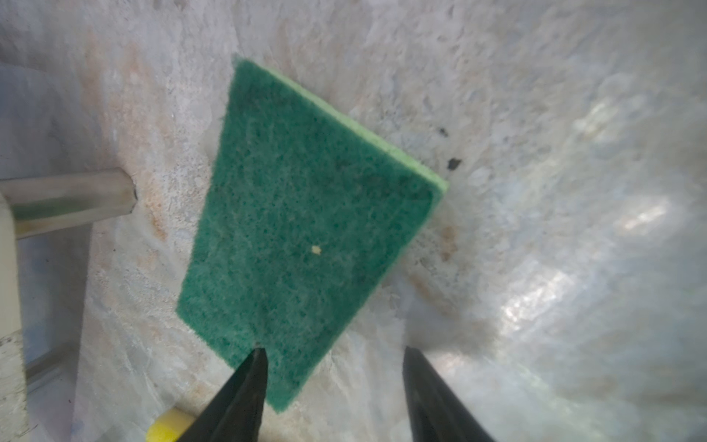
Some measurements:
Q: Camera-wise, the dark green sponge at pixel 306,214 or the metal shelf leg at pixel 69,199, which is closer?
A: The dark green sponge.
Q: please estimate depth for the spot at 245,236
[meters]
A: About 0.091 meters.
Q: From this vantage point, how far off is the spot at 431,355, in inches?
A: About 3.9 inches.
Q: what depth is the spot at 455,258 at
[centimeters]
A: About 8.5 centimeters.
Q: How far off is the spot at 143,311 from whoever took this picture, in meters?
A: About 0.172 meters.
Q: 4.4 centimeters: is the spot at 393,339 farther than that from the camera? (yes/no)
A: Yes.
